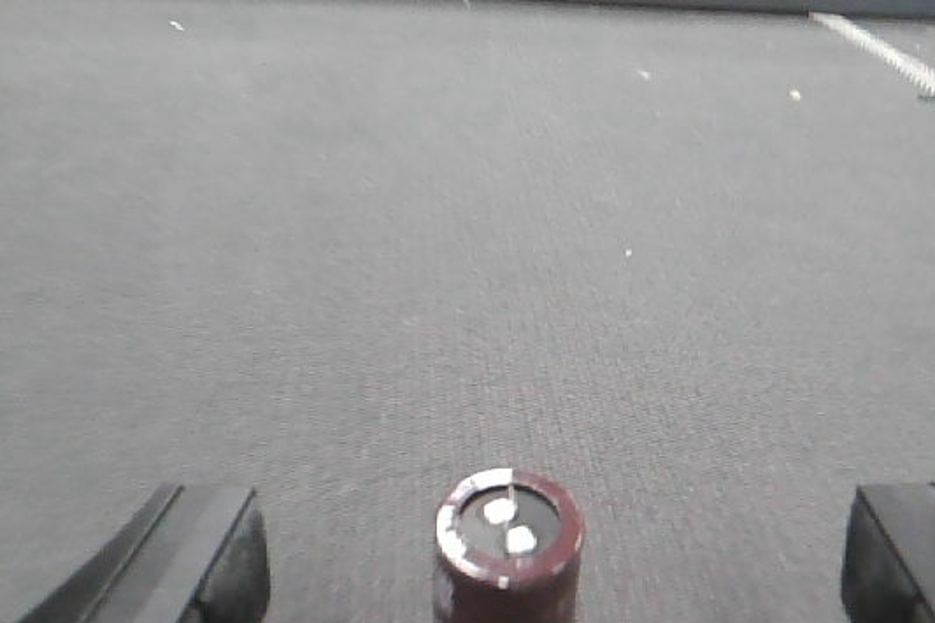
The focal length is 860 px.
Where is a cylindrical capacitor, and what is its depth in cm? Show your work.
Position in the image: (509, 525)
Edges: (435, 587), (575, 591)
Size in the image = sqrt((575 - 435)^2 + (591 - 587)^2) = 140 px
Actual size ≈ 2.7 cm
Depth = focal length * actual size / size in the image = 860 * 2.7 / 140 = 16.6 cm
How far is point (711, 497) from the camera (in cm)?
24.6
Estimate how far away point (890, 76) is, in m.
0.61
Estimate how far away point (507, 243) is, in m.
0.36
